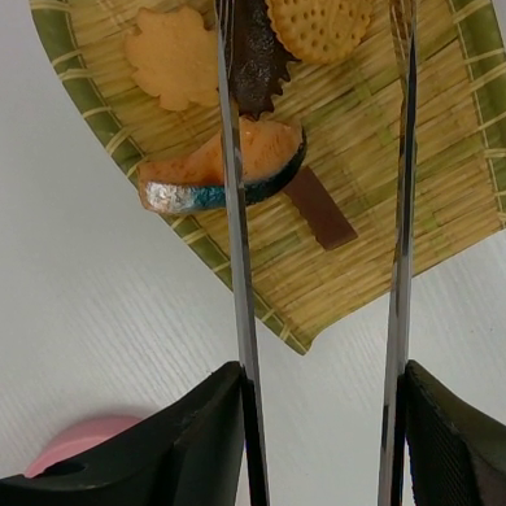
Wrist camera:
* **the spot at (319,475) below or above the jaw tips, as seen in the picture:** below
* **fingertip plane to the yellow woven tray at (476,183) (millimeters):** 103
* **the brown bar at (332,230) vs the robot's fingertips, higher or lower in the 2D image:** higher
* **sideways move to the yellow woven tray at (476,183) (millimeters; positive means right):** 67
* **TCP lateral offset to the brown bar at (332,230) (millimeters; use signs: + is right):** 5
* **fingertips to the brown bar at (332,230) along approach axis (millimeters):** 84
